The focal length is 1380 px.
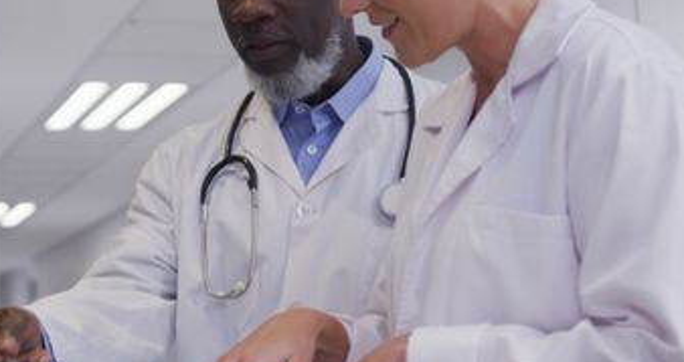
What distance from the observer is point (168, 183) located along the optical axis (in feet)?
6.02

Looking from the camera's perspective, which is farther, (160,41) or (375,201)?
(160,41)

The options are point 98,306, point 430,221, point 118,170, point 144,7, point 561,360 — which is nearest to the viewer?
point 561,360

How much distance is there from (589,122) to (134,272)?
2.66 feet

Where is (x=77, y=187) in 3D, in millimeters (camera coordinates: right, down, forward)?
(-1897, 45, 9832)

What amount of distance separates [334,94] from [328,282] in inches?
12.1

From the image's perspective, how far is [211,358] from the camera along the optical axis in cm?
173

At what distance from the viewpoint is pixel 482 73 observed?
1.31 metres

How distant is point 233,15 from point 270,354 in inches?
29.5

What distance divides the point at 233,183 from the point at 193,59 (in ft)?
14.5

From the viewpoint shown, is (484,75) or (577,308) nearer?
(577,308)

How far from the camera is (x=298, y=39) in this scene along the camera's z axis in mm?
1814

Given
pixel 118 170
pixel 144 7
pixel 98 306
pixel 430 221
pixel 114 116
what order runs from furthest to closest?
pixel 118 170, pixel 114 116, pixel 144 7, pixel 98 306, pixel 430 221

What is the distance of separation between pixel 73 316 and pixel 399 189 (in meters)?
0.40

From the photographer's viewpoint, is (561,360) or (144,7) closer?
(561,360)

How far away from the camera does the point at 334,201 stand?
1709mm

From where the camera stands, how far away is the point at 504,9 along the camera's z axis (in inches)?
48.9

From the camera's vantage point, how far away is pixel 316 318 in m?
1.27

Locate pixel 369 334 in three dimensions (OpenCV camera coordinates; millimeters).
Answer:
(26, 149, 1344)

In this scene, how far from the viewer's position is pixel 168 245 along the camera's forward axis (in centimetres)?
179

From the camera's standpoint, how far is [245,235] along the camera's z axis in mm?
1730

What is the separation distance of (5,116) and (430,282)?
6.35m

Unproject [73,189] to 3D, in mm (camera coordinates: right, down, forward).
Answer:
(-1947, 60, 9939)
